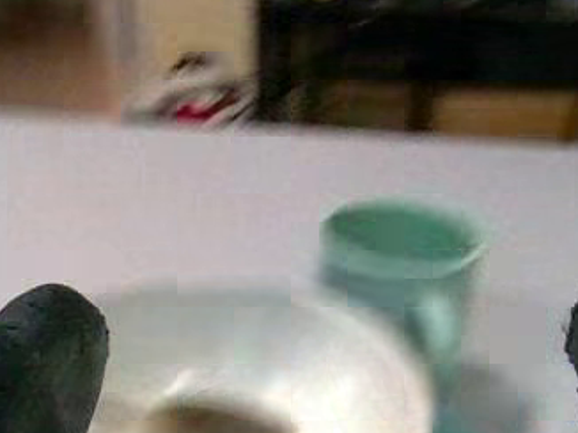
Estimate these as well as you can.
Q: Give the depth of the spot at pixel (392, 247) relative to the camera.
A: about 37.7 cm
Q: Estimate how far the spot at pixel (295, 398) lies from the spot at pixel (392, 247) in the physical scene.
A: about 11.2 cm
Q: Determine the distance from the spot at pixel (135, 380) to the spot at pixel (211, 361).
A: about 3.3 cm
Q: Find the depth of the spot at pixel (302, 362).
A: about 30.2 cm
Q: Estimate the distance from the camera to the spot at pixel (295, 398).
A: about 29.7 cm
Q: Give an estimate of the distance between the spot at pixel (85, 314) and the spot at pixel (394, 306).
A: about 24.0 cm
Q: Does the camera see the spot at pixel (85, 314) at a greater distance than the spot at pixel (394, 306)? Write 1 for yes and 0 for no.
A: 0
